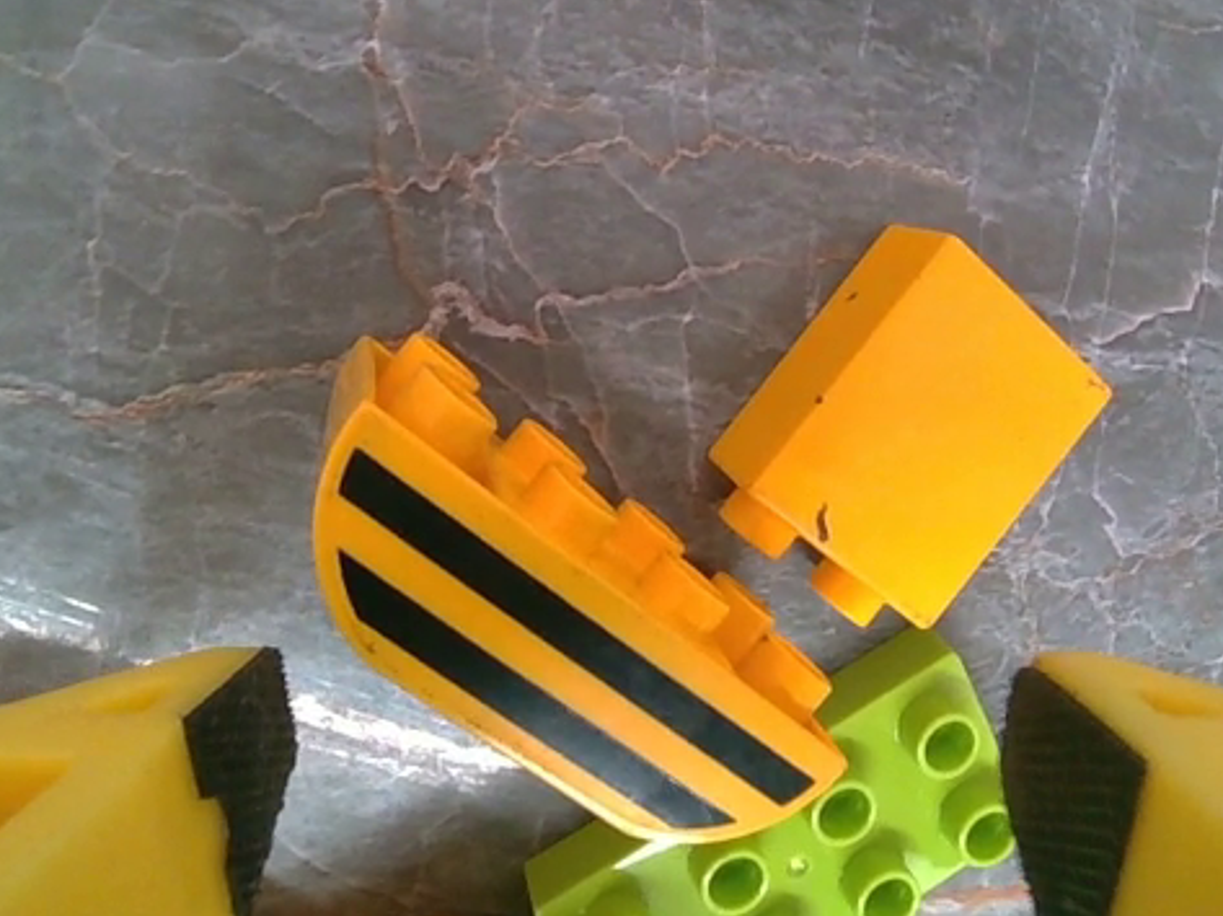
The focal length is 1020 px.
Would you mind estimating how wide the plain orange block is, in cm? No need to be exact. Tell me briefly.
The plain orange block has a width of 3 cm.
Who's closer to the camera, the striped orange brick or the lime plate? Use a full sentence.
From the camera's viewpoint, the closer of the striped orange brick and the lime plate is the striped orange brick.
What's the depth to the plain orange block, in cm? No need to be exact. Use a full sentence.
From the lens, the plain orange block is about 12 cm away.
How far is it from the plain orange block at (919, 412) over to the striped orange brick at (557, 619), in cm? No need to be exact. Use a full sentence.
The segment joining the plain orange block and the striped orange brick has a length of 5 cm.
